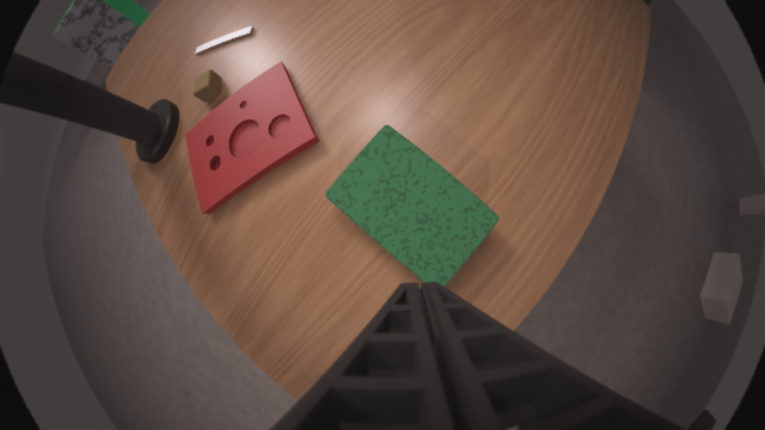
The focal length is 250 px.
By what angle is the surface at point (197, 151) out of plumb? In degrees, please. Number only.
90
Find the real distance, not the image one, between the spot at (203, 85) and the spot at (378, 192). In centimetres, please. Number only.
23.9
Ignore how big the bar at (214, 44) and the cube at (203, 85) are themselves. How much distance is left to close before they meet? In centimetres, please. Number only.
6.2
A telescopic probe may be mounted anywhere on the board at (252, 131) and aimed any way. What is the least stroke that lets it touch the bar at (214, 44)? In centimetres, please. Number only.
9.2
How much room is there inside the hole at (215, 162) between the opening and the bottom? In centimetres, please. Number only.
0.9
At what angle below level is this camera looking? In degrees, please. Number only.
84
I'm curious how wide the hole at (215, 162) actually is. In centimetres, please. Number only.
1.6
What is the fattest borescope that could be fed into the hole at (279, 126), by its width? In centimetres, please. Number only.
2.4
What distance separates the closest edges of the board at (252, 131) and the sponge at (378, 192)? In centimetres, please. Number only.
4.7
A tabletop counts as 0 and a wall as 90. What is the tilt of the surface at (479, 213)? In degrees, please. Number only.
0
